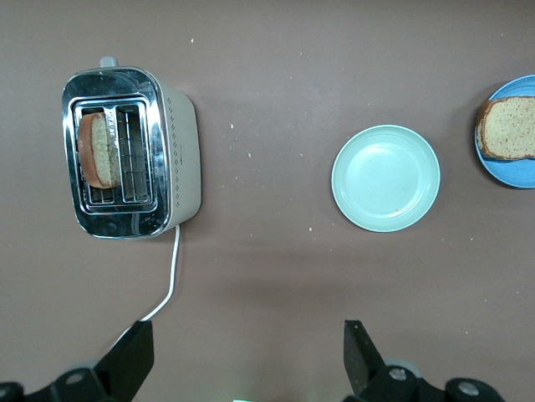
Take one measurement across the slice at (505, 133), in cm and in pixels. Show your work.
Real size ~ 10.5 cm
Endpoints: (505, 98), (505, 159)
Size in the image = 159 - 98 = 61 px
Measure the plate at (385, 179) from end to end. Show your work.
Real size ~ 19.6 cm
Endpoints: (332, 178), (440, 178)
Size in the image = 440 - 332 = 108 px
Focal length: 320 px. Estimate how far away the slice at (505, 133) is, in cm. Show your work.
Depth = focal length * real size / size in the image = 320 * 10.5 / 61 = 55.1 cm
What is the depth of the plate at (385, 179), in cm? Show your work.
Depth = focal length * real size / size in the image = 320 * 19.6 / 108 = 58.1 cm
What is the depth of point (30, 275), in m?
0.694
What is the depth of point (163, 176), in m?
0.464
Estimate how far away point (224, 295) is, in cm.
67.0
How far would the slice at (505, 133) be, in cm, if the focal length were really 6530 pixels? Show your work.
Depth = focal length * real size / size in the image = 6530 * 10.5 / 61 = 1124.0 cm
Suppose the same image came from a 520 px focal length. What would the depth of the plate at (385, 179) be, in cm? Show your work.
Depth = focal length * real size / size in the image = 520 * 19.6 / 108 = 94.4 cm
